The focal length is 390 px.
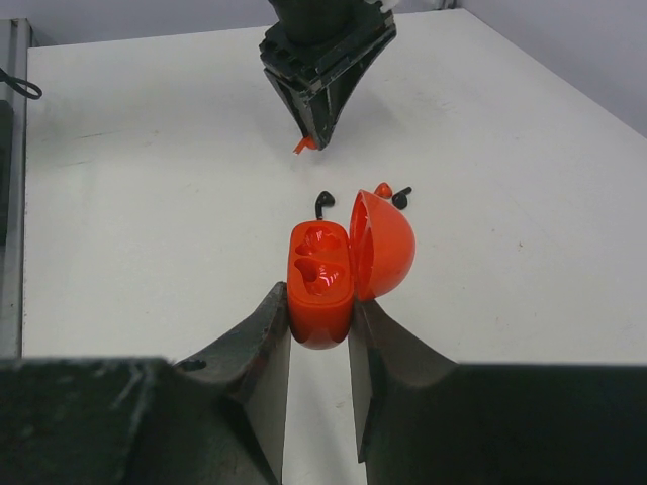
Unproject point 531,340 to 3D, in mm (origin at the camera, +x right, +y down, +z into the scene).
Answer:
(163, 75, 308)

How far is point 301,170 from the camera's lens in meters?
0.403

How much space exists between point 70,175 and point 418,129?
0.372m

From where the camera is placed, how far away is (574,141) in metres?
0.483

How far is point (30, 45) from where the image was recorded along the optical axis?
524 millimetres

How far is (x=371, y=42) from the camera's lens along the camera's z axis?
12.16 inches

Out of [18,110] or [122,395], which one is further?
[18,110]

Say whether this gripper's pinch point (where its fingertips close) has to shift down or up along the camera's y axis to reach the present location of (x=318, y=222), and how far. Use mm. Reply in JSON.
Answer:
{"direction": "up", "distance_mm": 25}

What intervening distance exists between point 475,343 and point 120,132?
402mm

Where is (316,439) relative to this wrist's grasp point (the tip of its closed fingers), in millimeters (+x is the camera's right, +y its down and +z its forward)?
(-4, 106, 100)

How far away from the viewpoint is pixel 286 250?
33.9cm

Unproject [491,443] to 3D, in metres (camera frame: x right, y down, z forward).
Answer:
(0.015, 0.018, 0.034)

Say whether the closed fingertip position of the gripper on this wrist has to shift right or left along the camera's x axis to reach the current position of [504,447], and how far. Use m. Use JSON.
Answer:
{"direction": "right", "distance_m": 0.016}

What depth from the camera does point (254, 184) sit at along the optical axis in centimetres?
38.4

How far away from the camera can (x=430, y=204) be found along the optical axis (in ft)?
1.280

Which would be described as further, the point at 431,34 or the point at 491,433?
the point at 431,34

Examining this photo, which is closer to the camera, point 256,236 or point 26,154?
point 256,236

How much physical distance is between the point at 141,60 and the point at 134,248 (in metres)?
0.313

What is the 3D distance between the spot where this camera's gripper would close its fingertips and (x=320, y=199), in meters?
0.229

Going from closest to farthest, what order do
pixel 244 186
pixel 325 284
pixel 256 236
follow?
pixel 325 284 → pixel 256 236 → pixel 244 186

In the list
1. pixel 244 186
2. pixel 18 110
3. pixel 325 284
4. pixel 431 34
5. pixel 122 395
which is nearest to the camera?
pixel 122 395

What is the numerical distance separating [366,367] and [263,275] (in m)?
0.239

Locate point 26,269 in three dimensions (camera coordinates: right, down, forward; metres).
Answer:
(-0.234, 0.019, 0.306)

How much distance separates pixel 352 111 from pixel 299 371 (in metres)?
0.326

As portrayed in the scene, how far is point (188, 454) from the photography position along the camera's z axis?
43 millimetres

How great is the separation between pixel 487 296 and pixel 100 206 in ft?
1.141

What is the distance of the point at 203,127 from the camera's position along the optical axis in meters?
0.432
